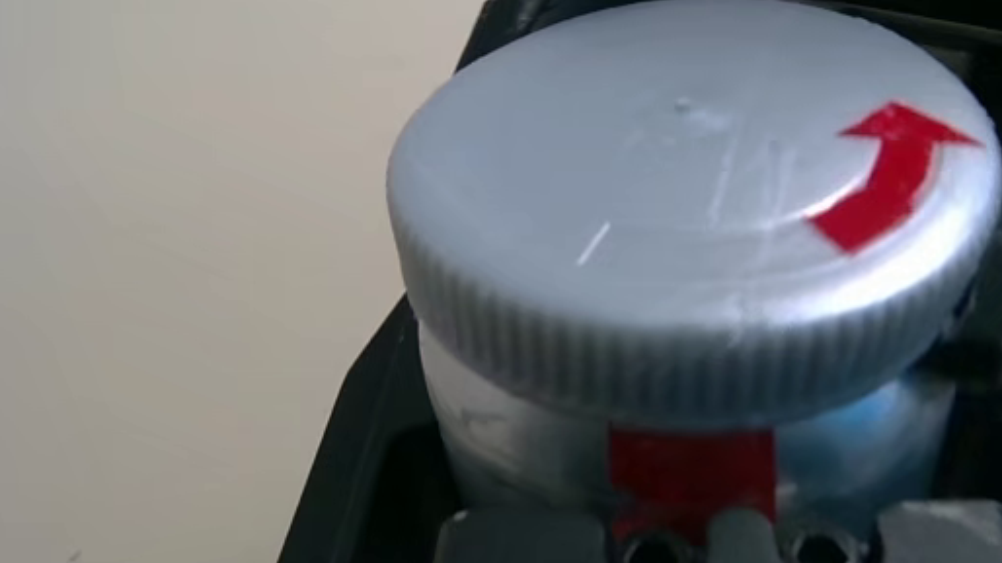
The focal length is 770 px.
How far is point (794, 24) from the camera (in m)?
0.089
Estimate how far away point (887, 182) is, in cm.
6.7
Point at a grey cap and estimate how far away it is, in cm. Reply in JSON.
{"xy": [687, 213], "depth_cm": 6.5}
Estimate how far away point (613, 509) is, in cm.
6.8
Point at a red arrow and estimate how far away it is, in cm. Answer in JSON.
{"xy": [860, 217], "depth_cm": 6.4}
